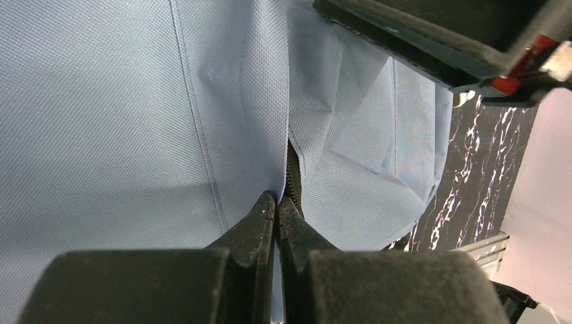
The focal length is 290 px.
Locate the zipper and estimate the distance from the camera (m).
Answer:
[292,179], 0.154 m

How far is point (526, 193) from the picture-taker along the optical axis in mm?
618

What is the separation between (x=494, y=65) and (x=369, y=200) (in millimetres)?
169

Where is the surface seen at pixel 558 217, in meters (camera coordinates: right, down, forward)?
(0.557, 0.105, 0.578)

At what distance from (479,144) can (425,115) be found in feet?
0.916

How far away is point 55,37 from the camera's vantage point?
0.126 meters

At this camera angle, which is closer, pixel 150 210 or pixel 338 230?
pixel 150 210

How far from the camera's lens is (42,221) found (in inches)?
5.55

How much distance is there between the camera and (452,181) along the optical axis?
462 millimetres

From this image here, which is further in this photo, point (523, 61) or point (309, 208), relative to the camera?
point (309, 208)

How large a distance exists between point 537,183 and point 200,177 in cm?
72.5

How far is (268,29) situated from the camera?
13.2 centimetres

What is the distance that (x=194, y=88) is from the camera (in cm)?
15.9

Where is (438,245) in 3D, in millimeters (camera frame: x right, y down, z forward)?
(270, 137, 494)

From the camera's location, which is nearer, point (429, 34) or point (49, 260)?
point (429, 34)

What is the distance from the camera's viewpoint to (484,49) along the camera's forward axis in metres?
0.082

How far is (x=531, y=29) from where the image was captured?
3.05 inches

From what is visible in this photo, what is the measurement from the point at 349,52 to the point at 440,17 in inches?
3.97

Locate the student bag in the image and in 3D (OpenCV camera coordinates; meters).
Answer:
(121,121), at (-0.080, -0.022, 0.146)
